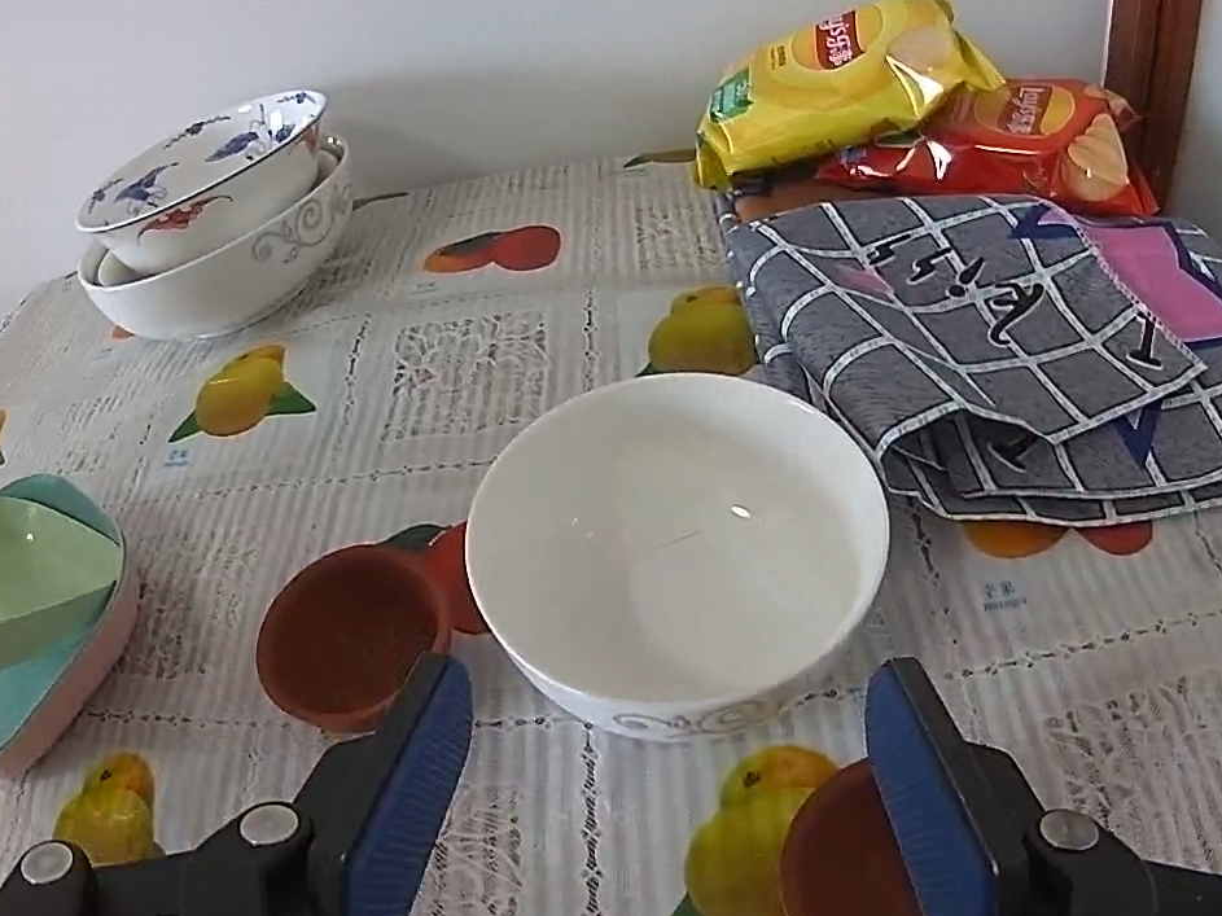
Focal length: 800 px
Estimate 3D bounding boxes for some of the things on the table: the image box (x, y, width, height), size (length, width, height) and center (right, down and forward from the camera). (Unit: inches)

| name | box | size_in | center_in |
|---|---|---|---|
| large white bowl | [465, 373, 424, 368] | [4.8, 4.6, 2.3] | [0.8, 1.5, 9.8] |

